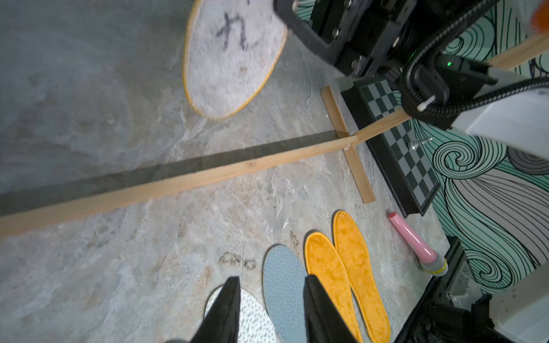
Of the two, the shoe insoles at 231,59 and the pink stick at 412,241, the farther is the pink stick.
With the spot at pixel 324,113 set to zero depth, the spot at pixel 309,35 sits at -28 centimeters.
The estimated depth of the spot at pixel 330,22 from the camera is 18 centimeters.
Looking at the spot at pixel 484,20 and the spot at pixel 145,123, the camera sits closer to the spot at pixel 145,123.
